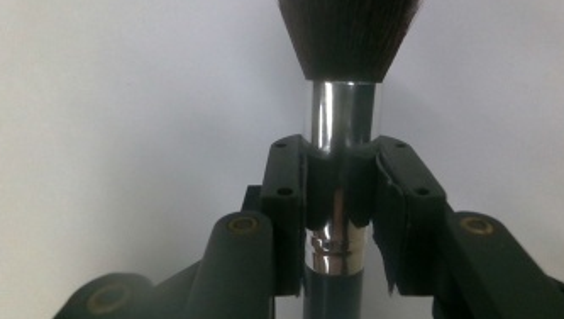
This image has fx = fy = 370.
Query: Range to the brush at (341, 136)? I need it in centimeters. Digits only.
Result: 7.6
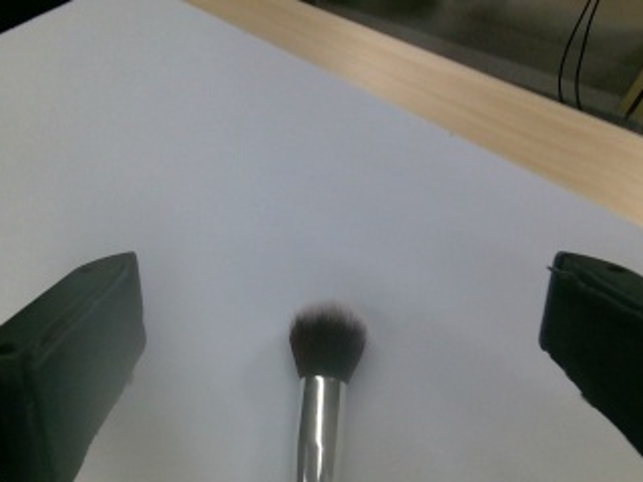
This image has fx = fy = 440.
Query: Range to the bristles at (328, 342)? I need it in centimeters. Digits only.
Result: 18.2
